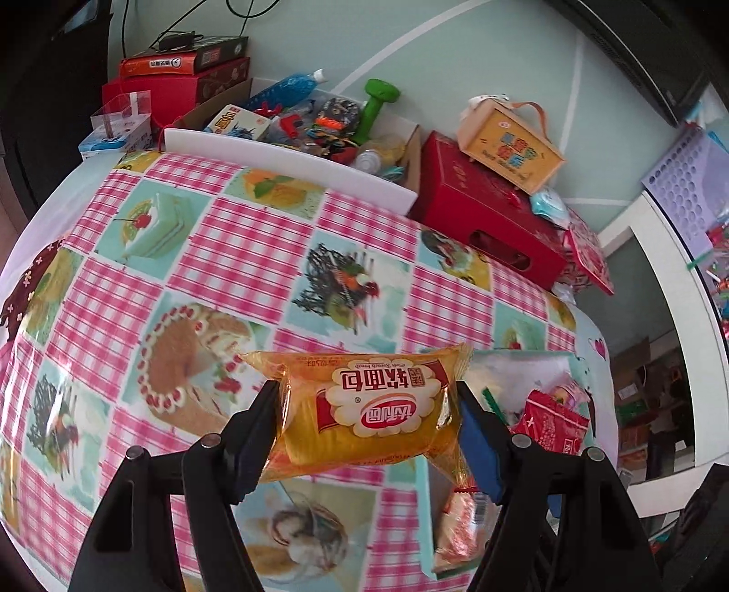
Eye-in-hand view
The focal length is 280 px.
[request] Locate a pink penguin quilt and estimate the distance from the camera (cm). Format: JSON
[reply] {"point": null, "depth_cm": null}
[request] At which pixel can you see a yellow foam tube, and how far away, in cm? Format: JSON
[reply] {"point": null, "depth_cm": null}
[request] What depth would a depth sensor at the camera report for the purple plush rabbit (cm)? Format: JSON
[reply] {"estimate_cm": null}
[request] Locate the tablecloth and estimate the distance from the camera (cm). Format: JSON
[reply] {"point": [219, 237], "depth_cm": 26.6}
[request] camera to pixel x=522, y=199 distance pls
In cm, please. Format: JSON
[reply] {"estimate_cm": 51.4}
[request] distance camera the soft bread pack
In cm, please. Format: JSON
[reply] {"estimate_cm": 9.3}
